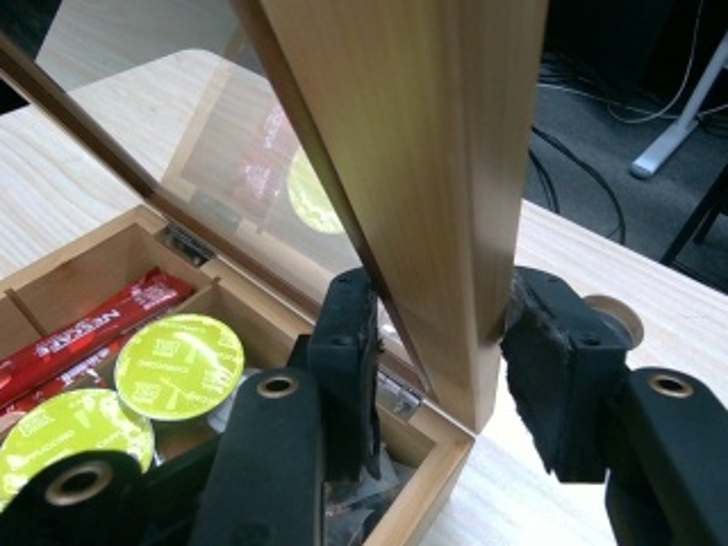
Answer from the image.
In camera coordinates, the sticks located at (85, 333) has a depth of 25.4 cm.
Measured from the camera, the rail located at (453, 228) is 6.3 cm away.
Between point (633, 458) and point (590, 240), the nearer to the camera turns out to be point (633, 458).
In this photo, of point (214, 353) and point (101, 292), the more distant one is point (101, 292).
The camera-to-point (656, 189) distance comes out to 146.1 cm.
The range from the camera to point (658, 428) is 5.8 cm.
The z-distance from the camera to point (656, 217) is 137.9 cm.
